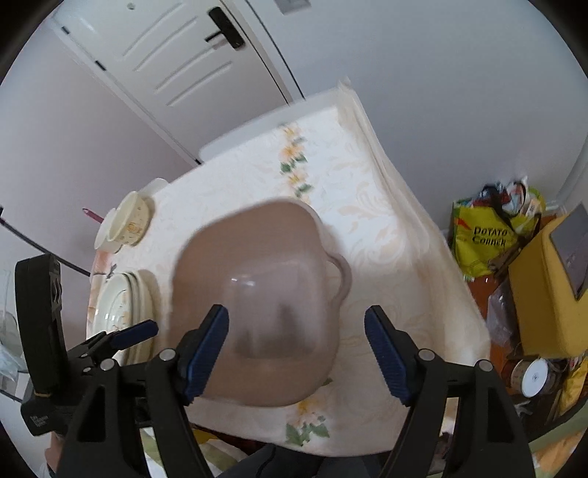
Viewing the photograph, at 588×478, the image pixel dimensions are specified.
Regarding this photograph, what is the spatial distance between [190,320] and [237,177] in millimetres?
210

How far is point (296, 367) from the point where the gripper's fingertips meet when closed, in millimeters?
65

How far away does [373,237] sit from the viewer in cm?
18.2

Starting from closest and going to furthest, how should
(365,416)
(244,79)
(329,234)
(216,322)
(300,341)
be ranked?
1. (216,322)
2. (365,416)
3. (300,341)
4. (329,234)
5. (244,79)

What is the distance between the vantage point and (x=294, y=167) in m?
0.26

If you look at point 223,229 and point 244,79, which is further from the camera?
point 244,79

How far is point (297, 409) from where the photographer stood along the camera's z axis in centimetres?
14.5

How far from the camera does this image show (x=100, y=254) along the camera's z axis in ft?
1.31

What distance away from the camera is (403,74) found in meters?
0.26

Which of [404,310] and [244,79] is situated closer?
[404,310]

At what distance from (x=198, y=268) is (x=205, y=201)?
6.18 inches

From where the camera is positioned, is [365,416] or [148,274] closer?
[365,416]

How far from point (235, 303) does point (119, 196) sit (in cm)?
107.6

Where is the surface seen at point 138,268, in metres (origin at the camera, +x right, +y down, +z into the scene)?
(-0.278, 0.032, 0.340)

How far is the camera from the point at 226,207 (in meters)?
0.29

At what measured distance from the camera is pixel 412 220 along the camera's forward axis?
0.491 ft

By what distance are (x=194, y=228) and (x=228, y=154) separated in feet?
0.44

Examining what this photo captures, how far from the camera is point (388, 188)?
0.18 meters

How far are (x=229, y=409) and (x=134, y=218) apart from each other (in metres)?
0.37

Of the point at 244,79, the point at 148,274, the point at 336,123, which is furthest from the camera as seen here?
the point at 244,79

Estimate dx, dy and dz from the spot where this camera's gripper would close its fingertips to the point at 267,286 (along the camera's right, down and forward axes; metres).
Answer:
(-0.024, -0.003, 0.079)

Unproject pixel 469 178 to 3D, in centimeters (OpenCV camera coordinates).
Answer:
(49.5, -20.2, 46.2)

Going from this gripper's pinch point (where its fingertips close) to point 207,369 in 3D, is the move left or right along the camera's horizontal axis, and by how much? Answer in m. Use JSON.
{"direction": "left", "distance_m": 0.036}

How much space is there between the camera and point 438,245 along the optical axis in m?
0.12

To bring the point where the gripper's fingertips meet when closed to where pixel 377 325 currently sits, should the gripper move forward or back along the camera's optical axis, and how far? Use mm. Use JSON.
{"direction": "back", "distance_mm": 38}

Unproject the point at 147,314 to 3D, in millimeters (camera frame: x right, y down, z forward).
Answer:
(-194, 86, 249)

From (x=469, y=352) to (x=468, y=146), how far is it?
520 millimetres
